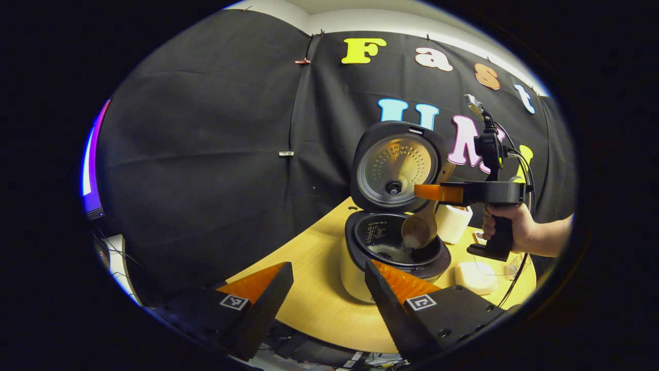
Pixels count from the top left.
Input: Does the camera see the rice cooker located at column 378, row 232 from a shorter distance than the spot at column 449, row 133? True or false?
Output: true
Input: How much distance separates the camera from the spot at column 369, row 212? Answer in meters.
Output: approximately 0.417 meters
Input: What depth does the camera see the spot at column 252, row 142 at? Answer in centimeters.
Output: approximately 71.1 centimeters
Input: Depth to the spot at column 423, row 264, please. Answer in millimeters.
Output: approximately 230 millimeters
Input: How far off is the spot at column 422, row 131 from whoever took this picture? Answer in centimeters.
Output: approximately 29.1 centimeters
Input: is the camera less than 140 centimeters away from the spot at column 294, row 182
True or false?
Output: true
